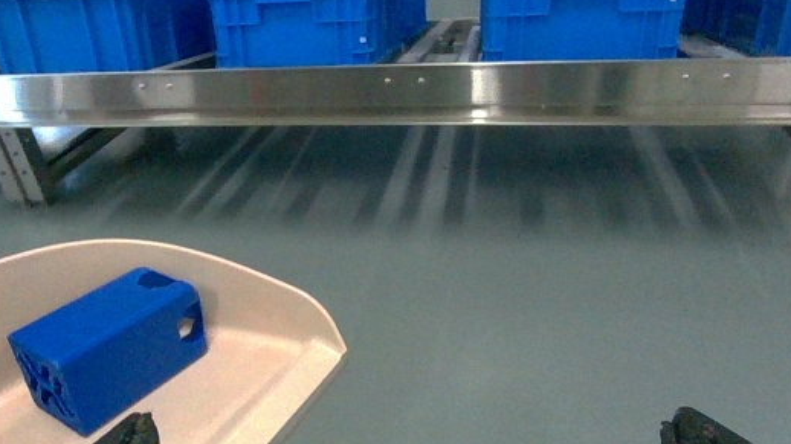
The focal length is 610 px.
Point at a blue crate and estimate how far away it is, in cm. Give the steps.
Position in the image: (600, 6)
Endpoints: (481, 7), (683, 4)
Size in the image = sqrt((683 - 481)^2 + (7 - 4)^2) = 202 px
Physical size: about 31.5 cm
Distance = focal length * physical size / size in the image = 610 * 31.5 / 202 = 95.1 cm
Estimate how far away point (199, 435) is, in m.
0.28
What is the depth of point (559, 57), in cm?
102.0
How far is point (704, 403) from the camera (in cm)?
82.8
